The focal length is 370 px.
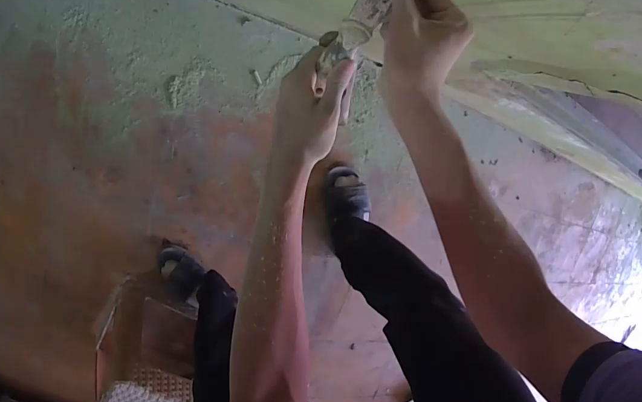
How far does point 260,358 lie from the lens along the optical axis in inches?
12.62

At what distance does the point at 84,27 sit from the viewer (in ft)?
2.175

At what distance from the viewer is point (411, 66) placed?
27.3 centimetres

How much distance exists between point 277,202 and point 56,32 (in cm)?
74.9

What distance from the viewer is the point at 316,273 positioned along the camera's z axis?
3.436 ft

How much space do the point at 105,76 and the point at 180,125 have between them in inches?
8.68

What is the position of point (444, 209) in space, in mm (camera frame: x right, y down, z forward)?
(110, 9, 324)

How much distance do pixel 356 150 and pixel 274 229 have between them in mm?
659

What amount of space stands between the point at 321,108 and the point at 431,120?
0.370ft

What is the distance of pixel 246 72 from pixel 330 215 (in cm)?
41.5

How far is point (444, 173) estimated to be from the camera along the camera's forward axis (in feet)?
1.002

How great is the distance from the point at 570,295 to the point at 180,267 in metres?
1.827

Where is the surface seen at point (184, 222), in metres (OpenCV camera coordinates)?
(-0.343, 0.063, 0.893)

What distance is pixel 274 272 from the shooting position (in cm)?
34.1

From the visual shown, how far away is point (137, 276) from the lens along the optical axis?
87.4cm

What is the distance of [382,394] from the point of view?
134.5 cm

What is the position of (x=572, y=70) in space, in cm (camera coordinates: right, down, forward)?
(28.2, -14.0, 32.9)

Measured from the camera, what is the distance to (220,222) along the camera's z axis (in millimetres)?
911
